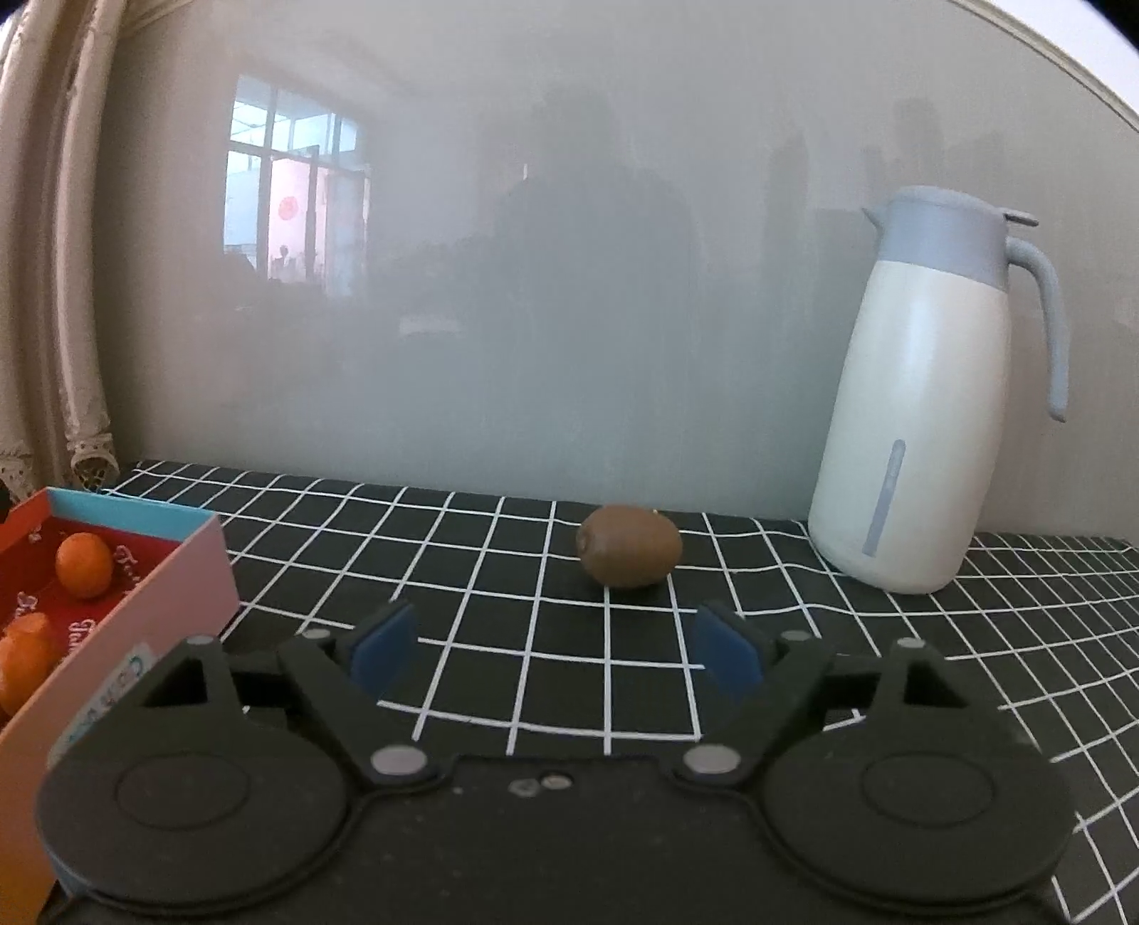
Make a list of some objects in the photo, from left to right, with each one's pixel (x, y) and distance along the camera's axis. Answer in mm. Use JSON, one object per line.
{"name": "brown kiwi fruit", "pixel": [621, 546], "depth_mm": 285}
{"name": "white thermos jug", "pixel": [912, 447], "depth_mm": 268}

